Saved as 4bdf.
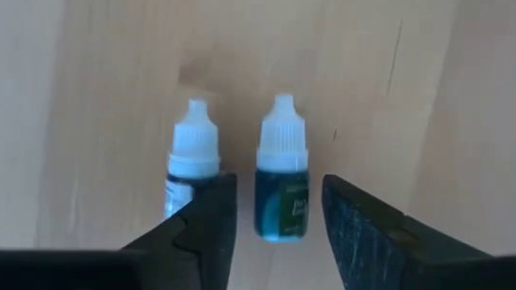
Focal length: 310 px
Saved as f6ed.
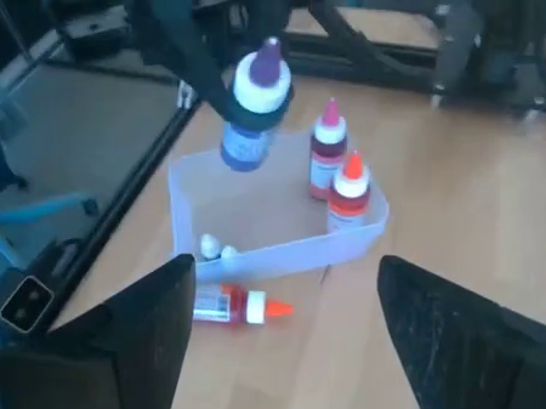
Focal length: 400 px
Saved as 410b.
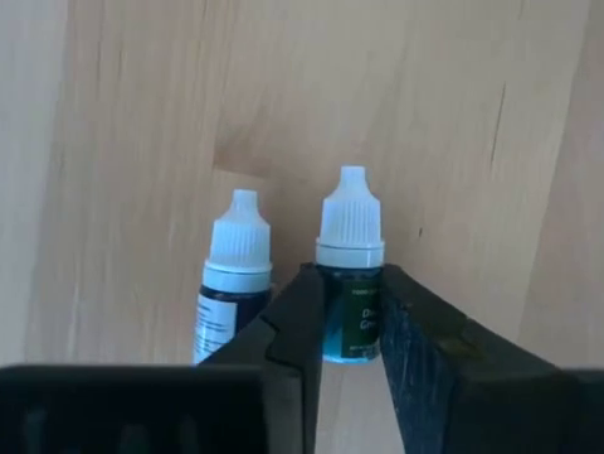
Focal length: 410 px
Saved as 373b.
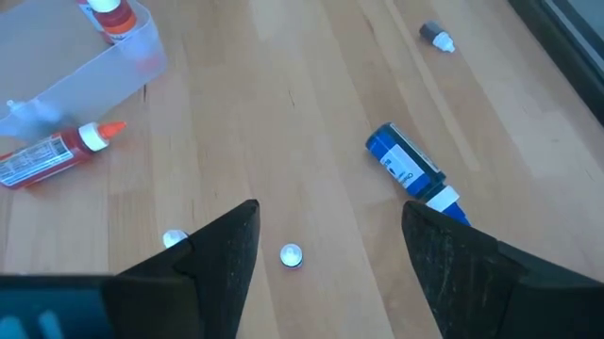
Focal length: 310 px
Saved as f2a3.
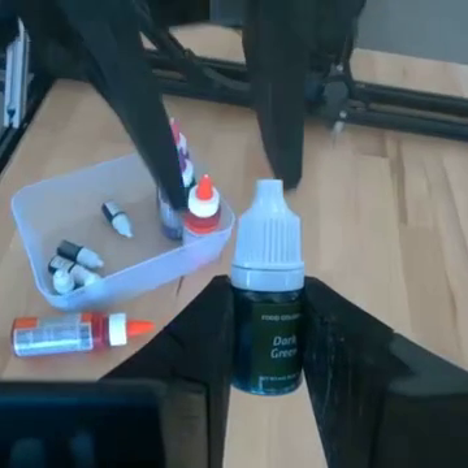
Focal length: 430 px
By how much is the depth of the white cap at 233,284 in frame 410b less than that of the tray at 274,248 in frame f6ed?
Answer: 22.5 centimetres.
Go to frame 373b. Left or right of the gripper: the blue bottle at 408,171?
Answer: Right.
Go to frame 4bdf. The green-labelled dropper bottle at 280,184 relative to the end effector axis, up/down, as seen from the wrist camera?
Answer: 0.9 centimetres up.
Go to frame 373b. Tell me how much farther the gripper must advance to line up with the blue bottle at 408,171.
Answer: Roughly 16.7 centimetres.
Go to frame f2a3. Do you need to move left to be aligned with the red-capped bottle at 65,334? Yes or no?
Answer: Yes.
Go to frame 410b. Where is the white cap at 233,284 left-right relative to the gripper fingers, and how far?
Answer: 2.9 centimetres to the left.
